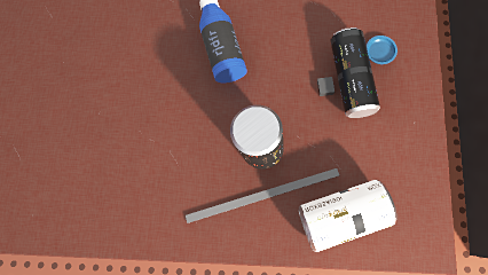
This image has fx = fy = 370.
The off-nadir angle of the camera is 15 degrees.
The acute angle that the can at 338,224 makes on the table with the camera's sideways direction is 17 degrees.
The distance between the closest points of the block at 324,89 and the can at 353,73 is 9 millimetres.
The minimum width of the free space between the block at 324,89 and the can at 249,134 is 92 millimetres.
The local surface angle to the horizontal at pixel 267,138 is 0 degrees.
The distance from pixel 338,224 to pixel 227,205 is 170 millimetres.
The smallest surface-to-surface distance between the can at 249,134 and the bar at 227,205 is 31 millimetres.
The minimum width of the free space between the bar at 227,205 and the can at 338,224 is 30 millimetres.
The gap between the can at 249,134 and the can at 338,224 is 72 millimetres.
